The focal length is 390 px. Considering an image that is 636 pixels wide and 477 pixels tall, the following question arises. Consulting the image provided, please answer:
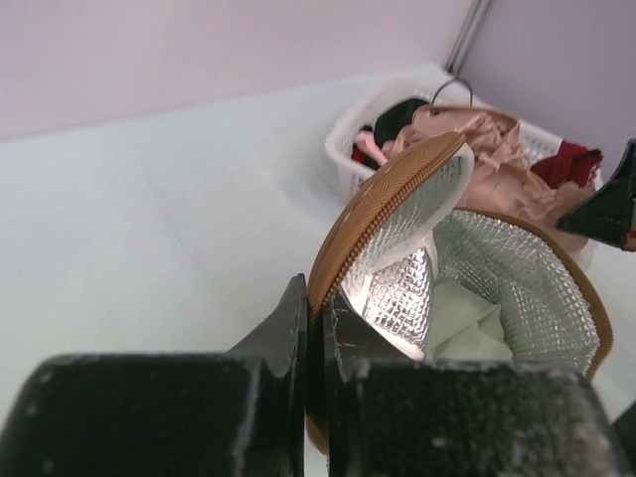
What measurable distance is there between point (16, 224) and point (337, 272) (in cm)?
52.3

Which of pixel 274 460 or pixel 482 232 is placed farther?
pixel 482 232

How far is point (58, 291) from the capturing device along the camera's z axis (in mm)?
431

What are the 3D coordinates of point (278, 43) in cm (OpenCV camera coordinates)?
(-7.2, -33.5, 65.1)

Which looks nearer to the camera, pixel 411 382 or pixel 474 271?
pixel 411 382

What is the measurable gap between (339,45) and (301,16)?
4.28 inches

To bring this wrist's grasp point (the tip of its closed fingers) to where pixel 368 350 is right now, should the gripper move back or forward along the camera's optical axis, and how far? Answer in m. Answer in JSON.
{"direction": "back", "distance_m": 0.068}

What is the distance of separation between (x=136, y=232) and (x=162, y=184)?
8.8 centimetres

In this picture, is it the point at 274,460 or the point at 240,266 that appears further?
the point at 240,266

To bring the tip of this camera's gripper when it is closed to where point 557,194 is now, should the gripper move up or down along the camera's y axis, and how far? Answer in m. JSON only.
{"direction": "up", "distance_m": 0.073}

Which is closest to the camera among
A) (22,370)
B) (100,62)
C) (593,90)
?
(22,370)

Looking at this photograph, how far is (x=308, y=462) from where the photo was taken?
36.7cm

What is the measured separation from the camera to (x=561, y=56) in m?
0.726

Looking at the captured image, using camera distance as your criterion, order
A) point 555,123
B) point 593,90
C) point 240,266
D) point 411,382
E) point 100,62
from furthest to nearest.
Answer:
1. point 555,123
2. point 593,90
3. point 100,62
4. point 240,266
5. point 411,382

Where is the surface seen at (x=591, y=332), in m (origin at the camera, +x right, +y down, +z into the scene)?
(0.153, 0.051, 0.218)

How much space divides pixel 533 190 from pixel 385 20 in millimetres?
460

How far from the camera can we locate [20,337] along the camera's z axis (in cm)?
39.6

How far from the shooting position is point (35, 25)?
0.466 metres

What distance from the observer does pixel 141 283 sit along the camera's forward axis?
45.3 cm

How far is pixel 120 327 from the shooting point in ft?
1.376

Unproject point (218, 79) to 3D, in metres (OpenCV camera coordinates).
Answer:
(-0.173, -0.271, 0.647)

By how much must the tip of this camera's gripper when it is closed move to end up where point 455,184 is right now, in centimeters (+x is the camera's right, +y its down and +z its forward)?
(6.6, -4.5, 3.6)

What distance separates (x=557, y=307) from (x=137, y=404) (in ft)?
0.828

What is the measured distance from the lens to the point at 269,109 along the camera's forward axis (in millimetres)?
687

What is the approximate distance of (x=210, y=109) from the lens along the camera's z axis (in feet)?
2.167

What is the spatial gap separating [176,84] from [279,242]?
0.322m

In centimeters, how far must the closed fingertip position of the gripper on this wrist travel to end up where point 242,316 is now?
32.1
